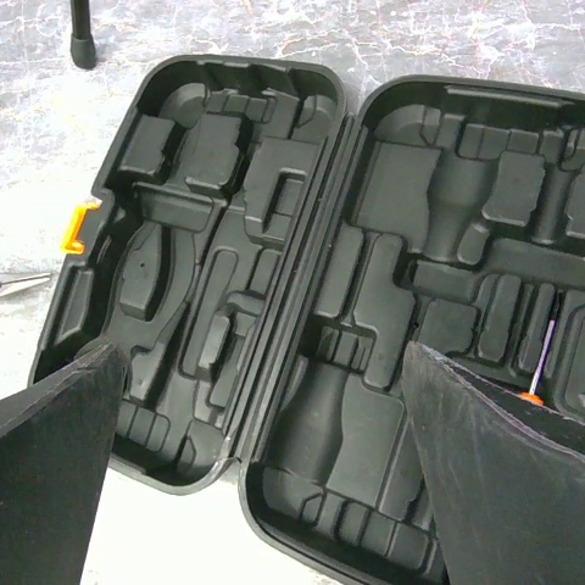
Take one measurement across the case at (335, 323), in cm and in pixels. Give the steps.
True size ≈ 25.1 cm
Edge pixels: (275, 546), (402, 78)
Size in the image = √((402 - 275)² + (546 - 78)²) = 485 px
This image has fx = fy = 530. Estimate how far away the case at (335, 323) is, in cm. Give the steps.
Distance from the camera = focal length × true size / size in the image = 530 × 25.1 / 485 = 27.4 cm
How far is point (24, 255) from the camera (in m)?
0.390
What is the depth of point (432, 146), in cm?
29.2
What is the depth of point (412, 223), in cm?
28.2
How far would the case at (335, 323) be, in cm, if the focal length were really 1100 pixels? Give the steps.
Distance from the camera = focal length × true size / size in the image = 1100 × 25.1 / 485 = 56.9 cm
